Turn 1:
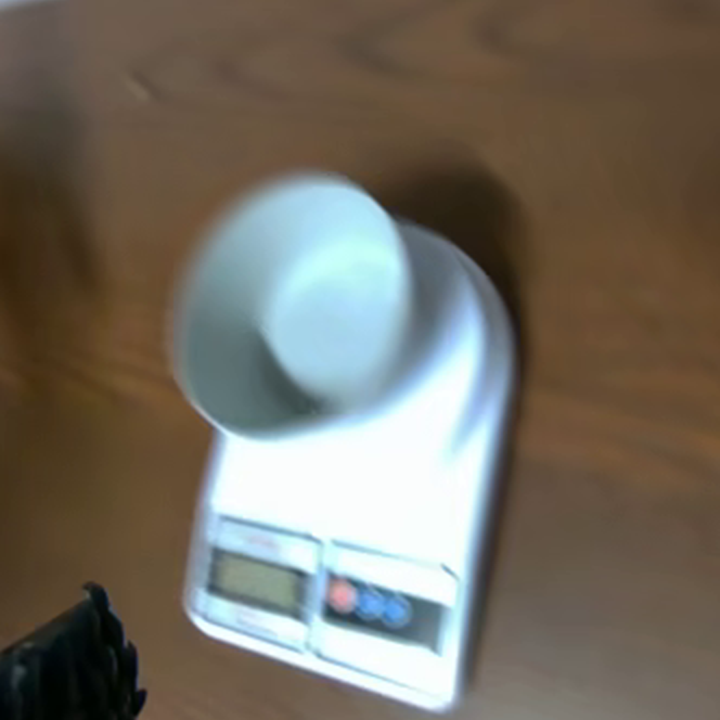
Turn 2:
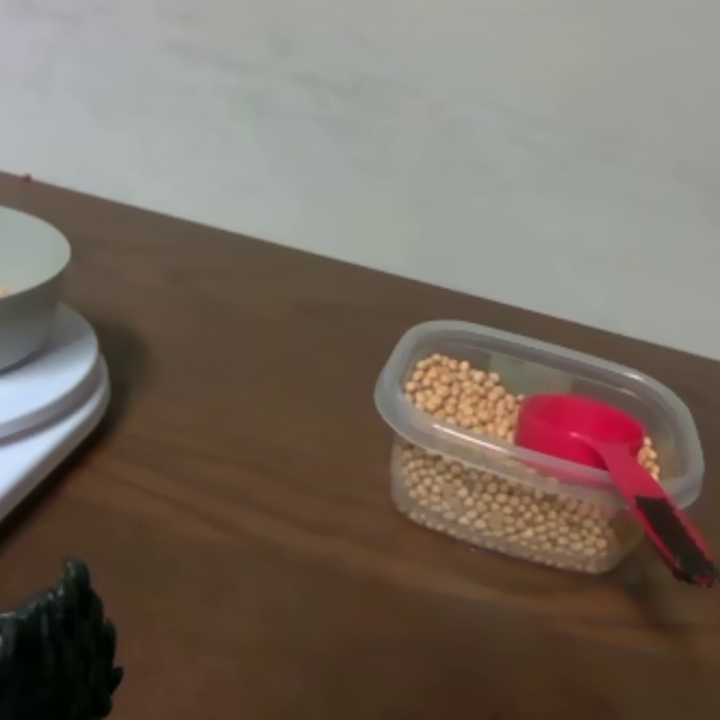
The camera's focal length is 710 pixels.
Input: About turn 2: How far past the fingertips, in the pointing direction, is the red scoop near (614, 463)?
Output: 19.4 cm
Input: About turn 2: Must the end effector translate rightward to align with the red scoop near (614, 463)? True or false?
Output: true
